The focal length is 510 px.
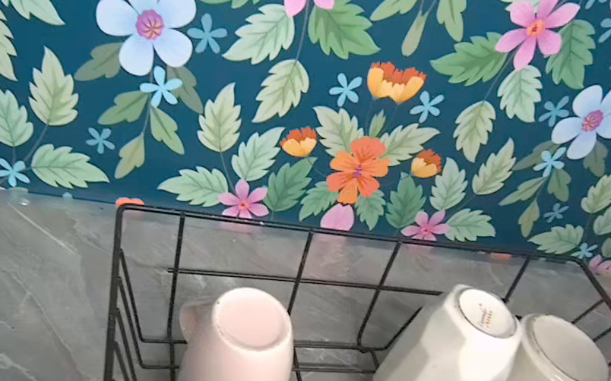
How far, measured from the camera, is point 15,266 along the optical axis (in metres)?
0.445

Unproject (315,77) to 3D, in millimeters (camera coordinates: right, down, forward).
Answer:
(7, -101, 543)

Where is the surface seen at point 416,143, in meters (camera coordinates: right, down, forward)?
(0.121, -0.044, 0.609)

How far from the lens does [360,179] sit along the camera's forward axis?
622 millimetres

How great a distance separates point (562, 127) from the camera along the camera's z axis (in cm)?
63.5

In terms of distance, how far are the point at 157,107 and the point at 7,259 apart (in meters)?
0.200

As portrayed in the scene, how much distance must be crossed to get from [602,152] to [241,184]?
43.9 cm

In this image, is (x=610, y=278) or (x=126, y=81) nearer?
(x=126, y=81)

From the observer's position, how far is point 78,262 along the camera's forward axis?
18.61 inches

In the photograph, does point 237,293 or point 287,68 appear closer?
point 237,293

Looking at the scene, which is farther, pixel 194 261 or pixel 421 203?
pixel 421 203

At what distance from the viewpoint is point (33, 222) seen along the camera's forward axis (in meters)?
0.493

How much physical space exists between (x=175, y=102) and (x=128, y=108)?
0.047 metres

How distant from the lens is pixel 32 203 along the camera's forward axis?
0.513 meters

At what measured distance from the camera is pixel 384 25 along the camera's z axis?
529mm

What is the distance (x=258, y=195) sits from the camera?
60.5cm

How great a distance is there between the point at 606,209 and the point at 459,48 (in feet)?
1.109

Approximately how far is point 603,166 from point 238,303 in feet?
1.808

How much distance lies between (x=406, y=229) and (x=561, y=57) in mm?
237

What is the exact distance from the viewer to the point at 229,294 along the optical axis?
0.322 metres

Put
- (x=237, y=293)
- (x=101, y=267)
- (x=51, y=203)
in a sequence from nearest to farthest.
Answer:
(x=237, y=293), (x=101, y=267), (x=51, y=203)

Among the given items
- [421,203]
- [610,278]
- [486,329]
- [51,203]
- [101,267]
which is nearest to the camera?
[486,329]

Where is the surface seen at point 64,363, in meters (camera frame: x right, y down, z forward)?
(-0.198, 0.132, 0.385)
